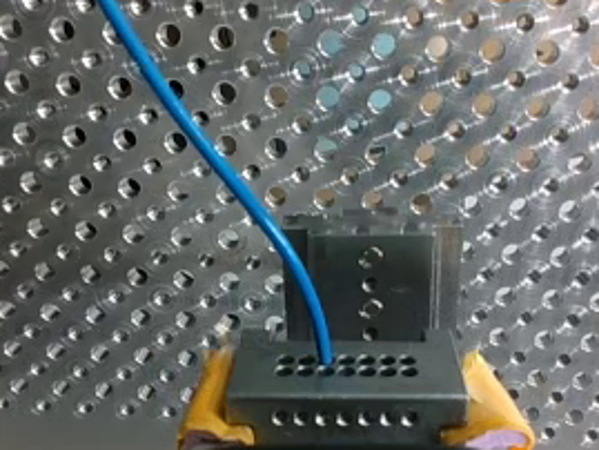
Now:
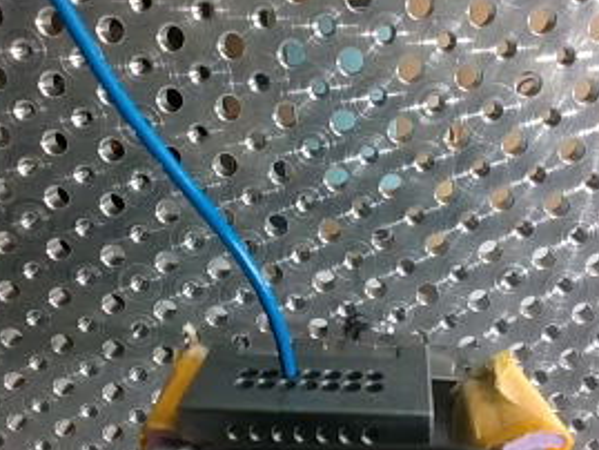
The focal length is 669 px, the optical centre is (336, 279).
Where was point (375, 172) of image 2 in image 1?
[363, 89]
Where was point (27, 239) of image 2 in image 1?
[52, 177]
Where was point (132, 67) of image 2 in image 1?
[133, 6]
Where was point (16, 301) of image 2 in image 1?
[46, 237]
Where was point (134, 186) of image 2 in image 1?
[143, 119]
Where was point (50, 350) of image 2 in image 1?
[80, 281]
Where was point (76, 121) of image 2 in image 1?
[86, 62]
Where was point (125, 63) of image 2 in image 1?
[126, 3]
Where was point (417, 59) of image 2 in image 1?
out of view
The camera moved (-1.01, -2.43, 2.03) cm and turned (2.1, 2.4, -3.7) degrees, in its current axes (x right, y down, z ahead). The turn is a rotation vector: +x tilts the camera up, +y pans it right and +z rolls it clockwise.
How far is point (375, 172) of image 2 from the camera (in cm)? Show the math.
Match in image 1: (363, 89)
Lens distortion: small
Without the rotation = (363, 89) rotated by (-2.1, -2.4, 3.7) degrees = (346, 117)
Disparity in y = 117 - 172 = -55 px
Pixels from centre = 117 - 279 = -162 px
Depth = (focal length * move down - pixels from centre * move ahead) / disparity = (669 * (-2.43) - (-162) * 2.03) / (-55) = (-1625.67 - (-328.86)) / (-55) = -1296.81 / (-55) = 23.6 cm
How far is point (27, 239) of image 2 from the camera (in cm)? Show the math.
Match in image 1: (52, 177)
Lens distortion: small
Without the rotation = (52, 177) rotated by (-2.1, -2.4, 3.7) degrees = (27, 181)
Disparity in y = 181 - 239 = -58 px
Pixels from centre = 181 - 279 = -98 px
Depth = (focal length * move down - pixels from centre * move ahead) / disparity = (669 * (-2.43) - (-98) * 2.03) / (-58) = (-1625.67 - (-198.94)) / (-58) = -1426.73 / (-58) = 24.6 cm
